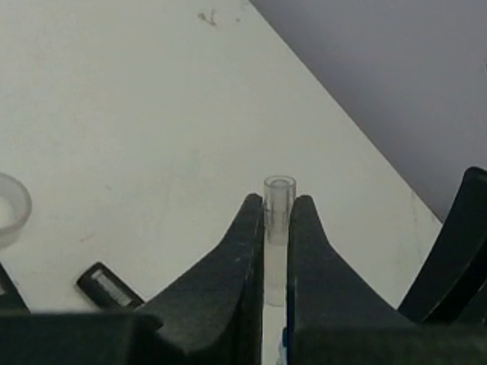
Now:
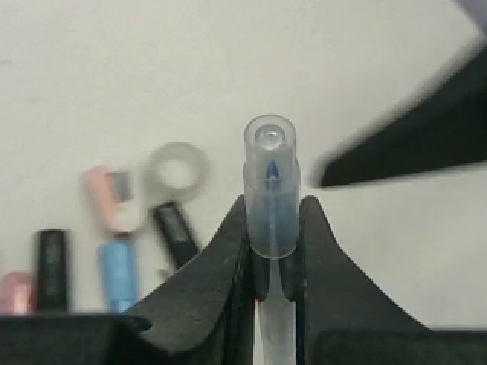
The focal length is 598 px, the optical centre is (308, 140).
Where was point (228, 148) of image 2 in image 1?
[54, 182]
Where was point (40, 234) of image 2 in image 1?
out of view
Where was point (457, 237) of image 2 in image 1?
hidden
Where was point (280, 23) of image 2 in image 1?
[109, 48]
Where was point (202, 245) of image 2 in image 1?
[26, 299]
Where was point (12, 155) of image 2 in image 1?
out of view
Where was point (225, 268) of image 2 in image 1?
on the gripper
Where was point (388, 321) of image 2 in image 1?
on the gripper
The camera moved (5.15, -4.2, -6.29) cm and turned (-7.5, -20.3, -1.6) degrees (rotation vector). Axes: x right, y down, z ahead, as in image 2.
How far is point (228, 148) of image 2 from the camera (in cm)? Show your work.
Match in image 1: (54, 182)
Lens distortion: small
Without the rotation = (54, 182) rotated by (7.5, 20.3, 1.6) degrees = (280, 99)
Shift in x = 280 - 228 = 52 px
Pixels from centre = 280 - 308 = -28 px
Depth = (focal length * move right - pixels from centre * move ahead) / shift = (598 * 5.15 - (-28) * (-6.29)) / 52 = (3079.7 - 176.12) / 52 = 2903.58 / 52 = 55.8 cm
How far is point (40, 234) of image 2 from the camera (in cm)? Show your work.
Match in image 1: out of view, so can't triangulate
Depth: about 46.9 cm
